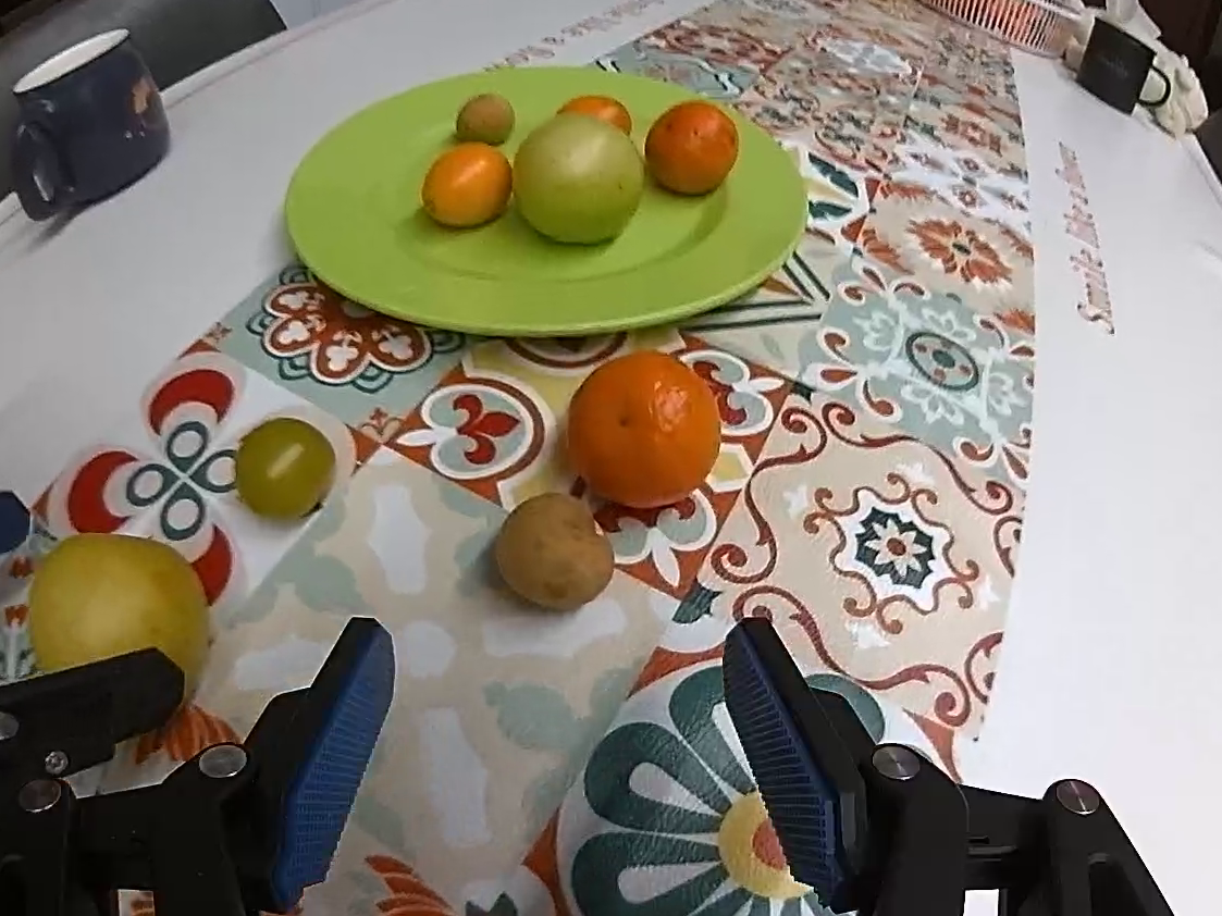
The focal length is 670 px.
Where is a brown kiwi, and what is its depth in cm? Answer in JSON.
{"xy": [554, 549], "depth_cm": 15.2}
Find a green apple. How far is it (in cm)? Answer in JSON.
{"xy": [580, 178], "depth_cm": 22.0}
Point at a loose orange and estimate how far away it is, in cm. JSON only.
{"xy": [642, 429], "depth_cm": 16.2}
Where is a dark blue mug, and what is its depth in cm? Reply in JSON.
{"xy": [88, 119], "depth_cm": 26.6}
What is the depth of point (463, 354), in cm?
22.3
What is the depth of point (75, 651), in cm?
11.4
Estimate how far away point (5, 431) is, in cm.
20.4
